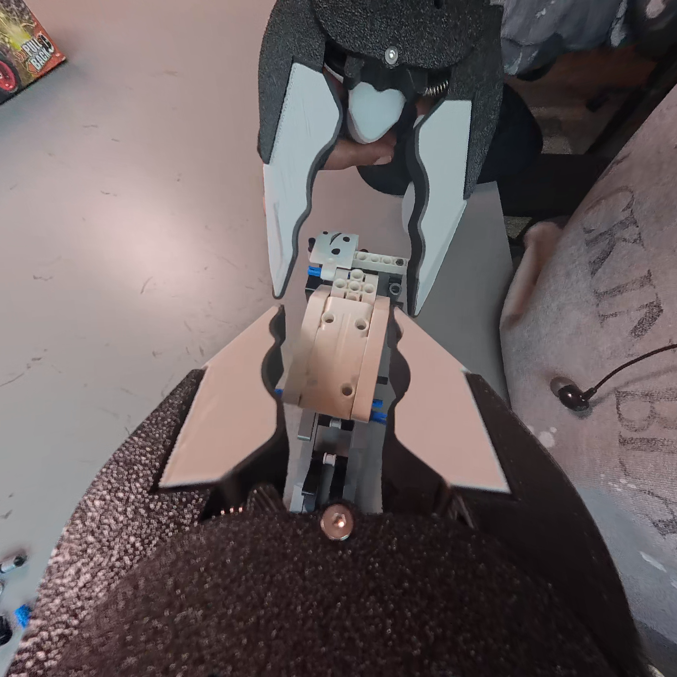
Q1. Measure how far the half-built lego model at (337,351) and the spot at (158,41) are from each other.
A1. Close to 503 mm.

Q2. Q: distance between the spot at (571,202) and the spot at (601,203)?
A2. The distance is about 225 mm.

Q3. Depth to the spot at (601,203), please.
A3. About 174 mm.

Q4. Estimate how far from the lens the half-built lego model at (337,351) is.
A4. I'd say 134 mm.

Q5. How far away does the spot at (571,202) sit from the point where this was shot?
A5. Roughly 345 mm.

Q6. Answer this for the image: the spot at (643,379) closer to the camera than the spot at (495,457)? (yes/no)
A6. no

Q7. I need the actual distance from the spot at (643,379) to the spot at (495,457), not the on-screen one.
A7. It comes to 134 mm.

